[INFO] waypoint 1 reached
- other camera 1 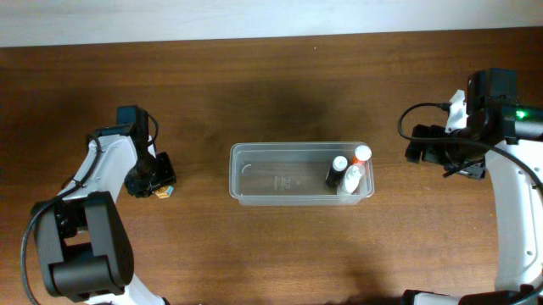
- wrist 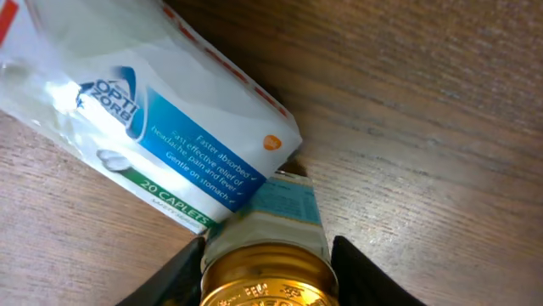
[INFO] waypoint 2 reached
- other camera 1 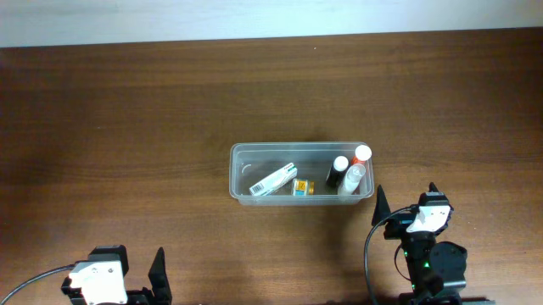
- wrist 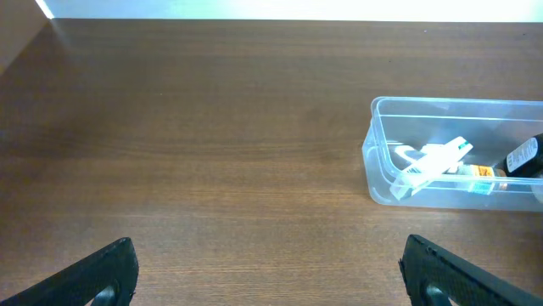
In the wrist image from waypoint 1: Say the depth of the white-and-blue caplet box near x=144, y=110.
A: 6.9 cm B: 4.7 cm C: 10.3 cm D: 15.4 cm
A

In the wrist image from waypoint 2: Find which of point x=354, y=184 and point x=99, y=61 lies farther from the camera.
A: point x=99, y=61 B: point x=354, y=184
A

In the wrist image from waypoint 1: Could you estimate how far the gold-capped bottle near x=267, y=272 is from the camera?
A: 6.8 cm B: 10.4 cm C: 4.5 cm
A

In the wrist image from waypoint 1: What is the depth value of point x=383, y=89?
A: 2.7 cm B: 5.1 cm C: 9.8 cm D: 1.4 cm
C

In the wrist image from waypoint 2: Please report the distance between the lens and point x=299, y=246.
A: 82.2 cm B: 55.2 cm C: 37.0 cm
C

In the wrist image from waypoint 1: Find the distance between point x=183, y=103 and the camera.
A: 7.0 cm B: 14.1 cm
A

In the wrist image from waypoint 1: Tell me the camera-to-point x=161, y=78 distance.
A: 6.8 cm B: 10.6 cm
A

